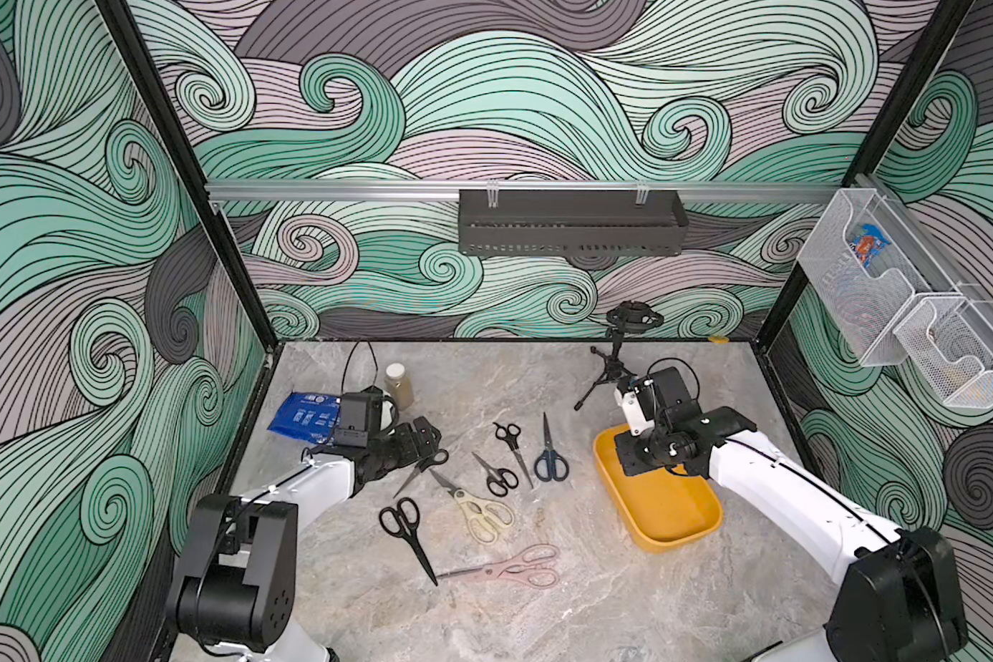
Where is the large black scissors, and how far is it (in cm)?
(402, 521), 94.0 cm
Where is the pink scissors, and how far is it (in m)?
(526, 567), 0.885 m
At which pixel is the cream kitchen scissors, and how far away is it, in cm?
(482, 517), 93.8 cm
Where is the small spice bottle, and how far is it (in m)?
(400, 386), 1.048 m
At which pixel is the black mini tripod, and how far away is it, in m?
(631, 315), 0.886 m
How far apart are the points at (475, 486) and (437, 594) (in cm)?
21.0
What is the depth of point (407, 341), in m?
1.263
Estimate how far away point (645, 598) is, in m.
0.856
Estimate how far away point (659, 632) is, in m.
0.823
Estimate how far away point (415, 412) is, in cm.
110.4
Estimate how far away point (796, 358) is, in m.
1.163
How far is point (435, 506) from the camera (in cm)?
96.2
